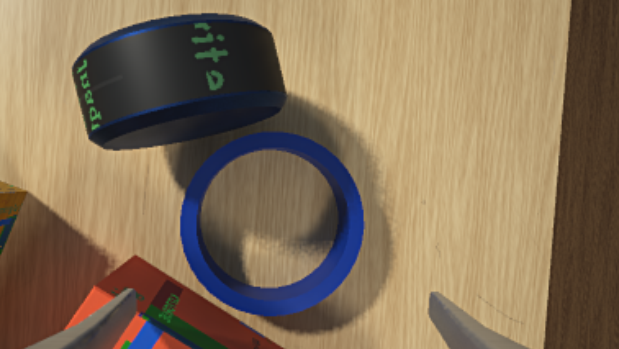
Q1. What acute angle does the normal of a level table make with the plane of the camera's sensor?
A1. about 80°

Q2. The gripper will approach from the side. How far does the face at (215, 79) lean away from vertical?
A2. about 71°

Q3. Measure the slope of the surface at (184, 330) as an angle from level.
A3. about 89°

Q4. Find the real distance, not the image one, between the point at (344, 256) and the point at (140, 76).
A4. about 0.128 meters

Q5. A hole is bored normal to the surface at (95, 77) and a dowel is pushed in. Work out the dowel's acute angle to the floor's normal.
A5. about 40°

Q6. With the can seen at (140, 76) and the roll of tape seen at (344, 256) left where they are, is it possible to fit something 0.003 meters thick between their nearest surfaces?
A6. yes

